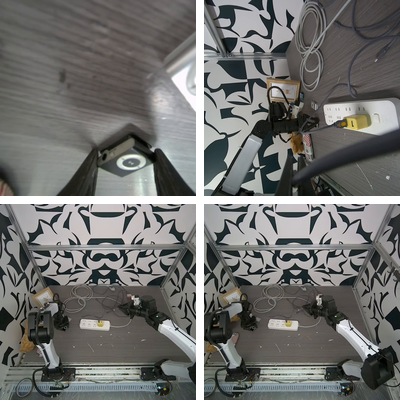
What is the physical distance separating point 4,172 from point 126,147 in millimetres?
114

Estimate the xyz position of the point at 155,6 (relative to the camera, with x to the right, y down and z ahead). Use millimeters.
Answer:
(21, -31, 35)

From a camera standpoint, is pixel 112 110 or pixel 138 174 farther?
pixel 138 174

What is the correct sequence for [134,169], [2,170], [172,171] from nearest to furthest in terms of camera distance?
[172,171] < [134,169] < [2,170]

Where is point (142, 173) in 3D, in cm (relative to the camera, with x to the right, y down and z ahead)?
(5.2, 8.2, 12.0)

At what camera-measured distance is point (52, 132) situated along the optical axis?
8.3 centimetres

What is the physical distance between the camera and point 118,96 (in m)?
0.061

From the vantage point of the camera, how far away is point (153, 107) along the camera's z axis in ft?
0.205

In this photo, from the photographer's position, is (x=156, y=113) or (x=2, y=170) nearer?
(x=156, y=113)

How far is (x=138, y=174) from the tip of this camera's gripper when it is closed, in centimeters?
5.1

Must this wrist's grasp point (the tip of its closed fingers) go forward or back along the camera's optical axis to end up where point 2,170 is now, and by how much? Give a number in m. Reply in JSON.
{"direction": "forward", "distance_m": 0.026}

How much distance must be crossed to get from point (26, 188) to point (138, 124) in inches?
5.85

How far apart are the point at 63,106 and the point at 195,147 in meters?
0.116

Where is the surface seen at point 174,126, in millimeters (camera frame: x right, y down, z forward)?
(57, 20, 71)

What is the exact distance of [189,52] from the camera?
35 mm

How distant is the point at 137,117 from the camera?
0.226 ft

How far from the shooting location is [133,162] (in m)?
0.079

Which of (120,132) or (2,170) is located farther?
(2,170)

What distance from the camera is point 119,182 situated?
0.137 meters

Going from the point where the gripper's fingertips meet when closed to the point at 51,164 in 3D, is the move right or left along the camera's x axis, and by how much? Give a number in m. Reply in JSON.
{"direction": "left", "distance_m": 0.062}

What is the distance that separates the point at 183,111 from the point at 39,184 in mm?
159

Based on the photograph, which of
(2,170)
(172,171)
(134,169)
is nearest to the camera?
(172,171)

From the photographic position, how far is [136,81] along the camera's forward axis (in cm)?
5.4

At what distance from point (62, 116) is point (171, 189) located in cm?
7.3

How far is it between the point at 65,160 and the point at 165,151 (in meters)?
0.090

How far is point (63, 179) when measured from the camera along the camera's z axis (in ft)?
0.435

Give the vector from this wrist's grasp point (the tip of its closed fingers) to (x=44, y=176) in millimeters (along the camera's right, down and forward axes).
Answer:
(-74, 25, 33)
